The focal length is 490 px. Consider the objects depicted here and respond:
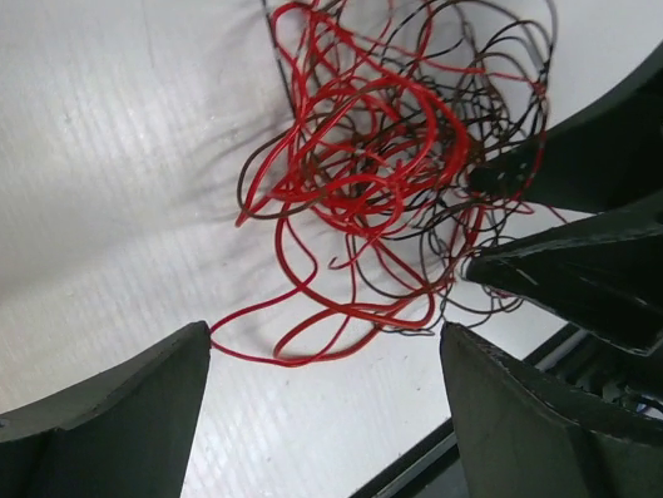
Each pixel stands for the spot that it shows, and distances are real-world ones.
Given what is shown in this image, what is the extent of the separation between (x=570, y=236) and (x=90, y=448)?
17.8 centimetres

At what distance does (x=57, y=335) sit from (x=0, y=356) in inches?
0.79

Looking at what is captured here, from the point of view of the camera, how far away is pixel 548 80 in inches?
13.09

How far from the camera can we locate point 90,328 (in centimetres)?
19.8

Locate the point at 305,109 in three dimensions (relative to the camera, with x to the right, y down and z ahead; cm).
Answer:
(-1.2, -6.2, 22.4)

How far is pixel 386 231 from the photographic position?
27.3 cm

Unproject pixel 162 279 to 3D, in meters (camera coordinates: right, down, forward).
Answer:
(-0.073, 0.013, 0.211)

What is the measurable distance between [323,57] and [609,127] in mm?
135

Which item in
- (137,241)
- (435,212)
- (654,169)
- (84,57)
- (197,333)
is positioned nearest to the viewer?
(197,333)

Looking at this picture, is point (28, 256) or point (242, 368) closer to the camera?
point (28, 256)

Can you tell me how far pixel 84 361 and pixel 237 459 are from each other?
96 mm

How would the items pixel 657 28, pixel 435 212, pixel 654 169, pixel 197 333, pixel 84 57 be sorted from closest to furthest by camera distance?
pixel 197 333
pixel 84 57
pixel 654 169
pixel 435 212
pixel 657 28

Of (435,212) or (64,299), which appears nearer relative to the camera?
(64,299)

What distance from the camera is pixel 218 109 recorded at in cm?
21.1

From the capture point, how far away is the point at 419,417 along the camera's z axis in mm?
323

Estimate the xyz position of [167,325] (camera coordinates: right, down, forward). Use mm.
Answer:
(-73, 34, 215)

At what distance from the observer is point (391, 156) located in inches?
10.32

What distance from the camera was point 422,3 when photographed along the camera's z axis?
0.859ft

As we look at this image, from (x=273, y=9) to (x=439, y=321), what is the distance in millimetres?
203

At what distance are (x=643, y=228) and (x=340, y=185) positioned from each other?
0.122 metres

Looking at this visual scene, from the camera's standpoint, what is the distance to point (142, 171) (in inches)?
7.81

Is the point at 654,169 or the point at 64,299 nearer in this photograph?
the point at 64,299

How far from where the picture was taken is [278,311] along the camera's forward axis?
0.808 ft
